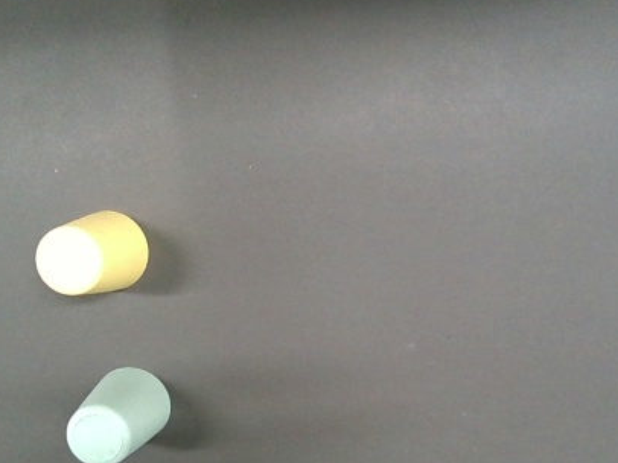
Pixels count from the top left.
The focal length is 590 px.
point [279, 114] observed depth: 0.55 m.
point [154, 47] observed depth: 0.55 m.
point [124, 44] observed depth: 0.55 m.
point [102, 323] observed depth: 0.57 m.
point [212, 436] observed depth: 0.58 m.
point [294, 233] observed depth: 0.56 m.
